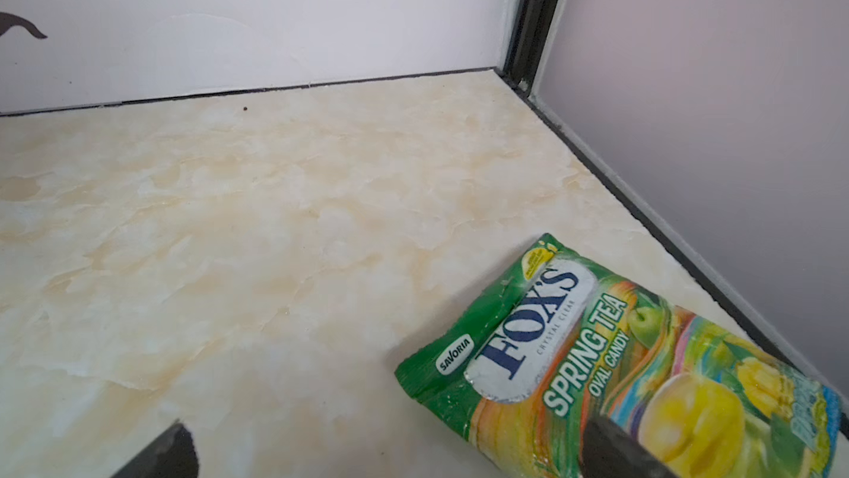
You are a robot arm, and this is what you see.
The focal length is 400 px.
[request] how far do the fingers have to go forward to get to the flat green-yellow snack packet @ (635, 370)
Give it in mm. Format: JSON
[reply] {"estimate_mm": 68}
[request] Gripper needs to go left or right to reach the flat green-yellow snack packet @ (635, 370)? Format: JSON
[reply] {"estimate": "right"}
